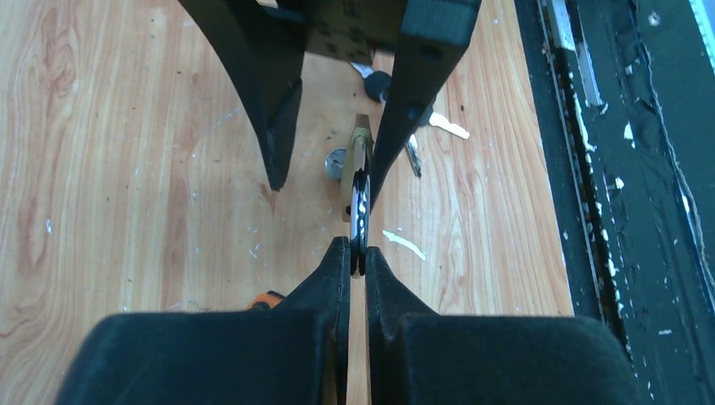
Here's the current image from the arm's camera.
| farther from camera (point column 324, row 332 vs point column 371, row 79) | point column 371, row 79 |
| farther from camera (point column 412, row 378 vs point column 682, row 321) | point column 682, row 321 |
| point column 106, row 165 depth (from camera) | 257 mm |
